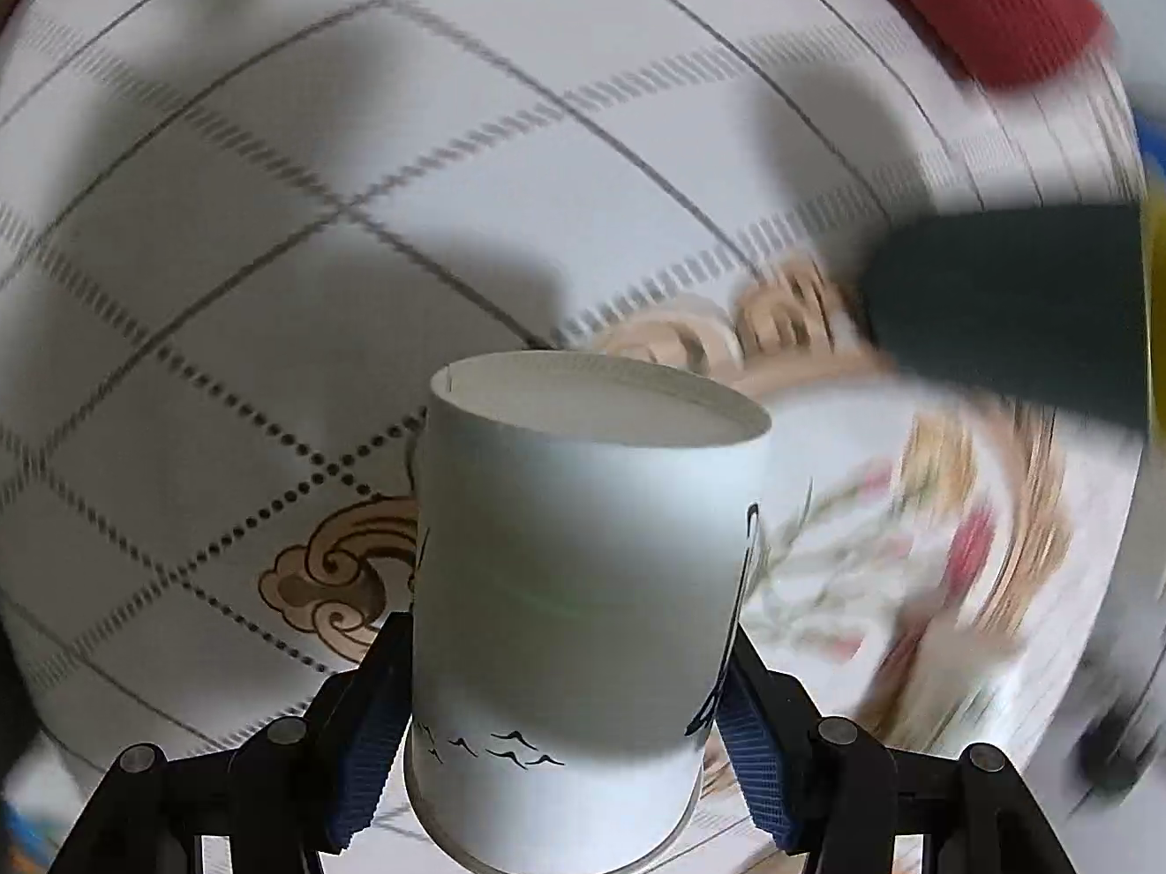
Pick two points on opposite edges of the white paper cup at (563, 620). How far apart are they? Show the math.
Real span ~ 5.2 cm
Edge pixels: (414, 604), (729, 639)
Apparent span = sqrt((729 - 414)**2 + (639 - 604)**2) = 317 px
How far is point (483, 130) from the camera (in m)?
0.106
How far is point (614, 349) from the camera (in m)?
0.127
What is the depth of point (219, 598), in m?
0.125
